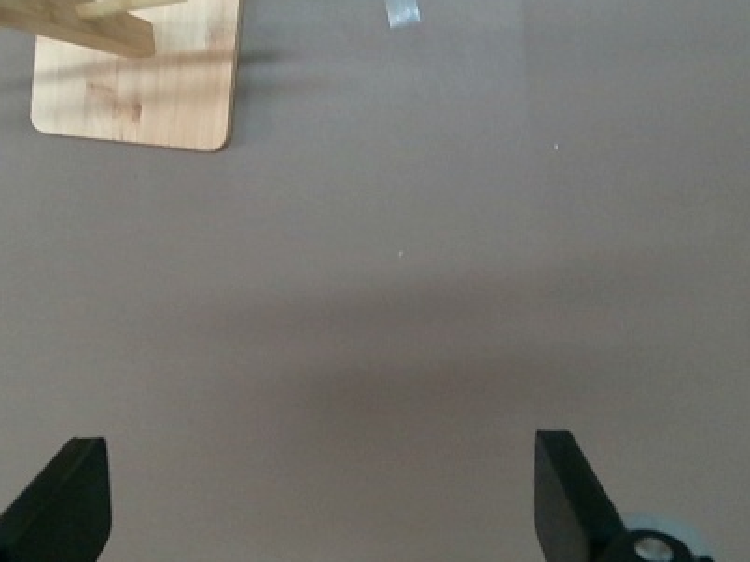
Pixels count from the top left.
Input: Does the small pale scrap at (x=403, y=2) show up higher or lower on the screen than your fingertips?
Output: higher
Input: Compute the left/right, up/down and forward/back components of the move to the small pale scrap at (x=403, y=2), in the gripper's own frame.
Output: right by 3.4 cm, up by 16.2 cm, forward by 41.0 cm
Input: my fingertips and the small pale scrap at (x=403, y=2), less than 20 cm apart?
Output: no
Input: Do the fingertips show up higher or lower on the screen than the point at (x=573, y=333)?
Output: lower
